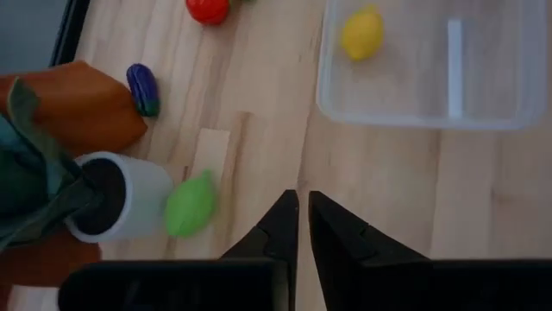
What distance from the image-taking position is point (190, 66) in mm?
379

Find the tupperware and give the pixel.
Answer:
(389, 117)

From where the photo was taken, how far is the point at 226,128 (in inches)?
13.72

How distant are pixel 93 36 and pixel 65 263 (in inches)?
13.88

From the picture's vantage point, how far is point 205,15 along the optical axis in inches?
13.89

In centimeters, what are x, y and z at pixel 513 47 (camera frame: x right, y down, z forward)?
(23.7, -11.2, 27.8)

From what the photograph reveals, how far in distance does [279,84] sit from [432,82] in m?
0.17

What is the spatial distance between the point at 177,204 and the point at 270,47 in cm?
22.0

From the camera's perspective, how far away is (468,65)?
28.5 centimetres

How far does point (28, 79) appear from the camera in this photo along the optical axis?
11.47 inches

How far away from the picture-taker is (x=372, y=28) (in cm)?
27.7

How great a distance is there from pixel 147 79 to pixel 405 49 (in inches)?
12.54

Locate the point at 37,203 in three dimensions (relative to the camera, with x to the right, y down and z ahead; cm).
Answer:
(-20.0, 3.7, 23.0)

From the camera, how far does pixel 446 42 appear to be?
0.967 feet

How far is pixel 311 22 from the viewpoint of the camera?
1.122ft

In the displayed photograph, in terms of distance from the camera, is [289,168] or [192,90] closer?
[289,168]

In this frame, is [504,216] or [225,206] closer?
[504,216]

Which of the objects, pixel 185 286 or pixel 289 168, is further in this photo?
pixel 289 168
